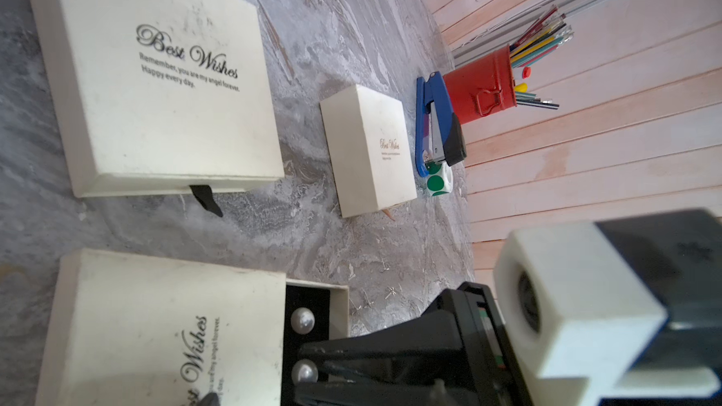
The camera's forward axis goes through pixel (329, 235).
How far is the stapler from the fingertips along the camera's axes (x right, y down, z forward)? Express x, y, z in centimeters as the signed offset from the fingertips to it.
16.1, -19.7, 28.9

